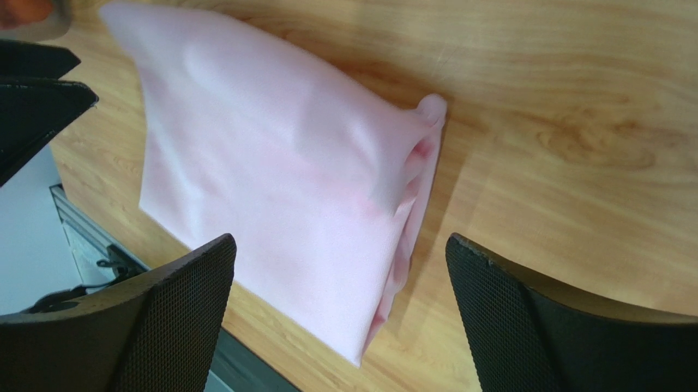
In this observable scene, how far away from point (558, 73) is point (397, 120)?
0.243 ft

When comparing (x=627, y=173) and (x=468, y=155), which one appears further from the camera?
(x=468, y=155)

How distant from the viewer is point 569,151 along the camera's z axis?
165 mm

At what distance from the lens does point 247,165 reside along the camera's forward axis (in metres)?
0.255

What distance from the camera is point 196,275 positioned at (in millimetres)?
107

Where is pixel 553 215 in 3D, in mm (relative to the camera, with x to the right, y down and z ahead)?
(107, 11, 179)

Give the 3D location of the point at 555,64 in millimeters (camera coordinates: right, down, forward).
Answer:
(94, -58, 155)

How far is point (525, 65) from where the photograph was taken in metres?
0.161

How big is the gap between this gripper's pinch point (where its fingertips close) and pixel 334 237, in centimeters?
7.9

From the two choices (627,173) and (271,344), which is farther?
(271,344)

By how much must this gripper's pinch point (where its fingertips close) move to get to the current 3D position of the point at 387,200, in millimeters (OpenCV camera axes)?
(22, -15, 22)

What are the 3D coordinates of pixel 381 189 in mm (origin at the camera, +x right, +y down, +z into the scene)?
(18, -3, 168)

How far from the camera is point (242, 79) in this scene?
18.6cm

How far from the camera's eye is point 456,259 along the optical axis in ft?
0.439

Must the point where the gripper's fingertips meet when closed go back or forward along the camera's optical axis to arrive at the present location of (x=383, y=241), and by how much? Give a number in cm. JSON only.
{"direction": "forward", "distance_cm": 5.2}

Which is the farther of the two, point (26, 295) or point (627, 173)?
point (26, 295)

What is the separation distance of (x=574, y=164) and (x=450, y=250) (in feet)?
0.260

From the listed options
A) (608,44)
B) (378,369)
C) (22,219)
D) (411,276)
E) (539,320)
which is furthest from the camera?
(22,219)

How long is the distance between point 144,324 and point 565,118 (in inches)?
7.10

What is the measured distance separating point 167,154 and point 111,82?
0.163m

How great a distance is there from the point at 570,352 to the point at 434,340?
208 mm

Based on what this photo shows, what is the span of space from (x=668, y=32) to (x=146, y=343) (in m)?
0.201

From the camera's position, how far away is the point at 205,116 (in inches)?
10.23

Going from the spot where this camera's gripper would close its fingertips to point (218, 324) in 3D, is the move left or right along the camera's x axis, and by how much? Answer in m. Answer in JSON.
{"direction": "left", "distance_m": 0.044}

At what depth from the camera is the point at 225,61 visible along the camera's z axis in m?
0.191

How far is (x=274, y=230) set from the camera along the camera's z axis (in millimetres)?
262

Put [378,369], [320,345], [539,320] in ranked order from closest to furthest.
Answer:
[539,320] → [378,369] → [320,345]
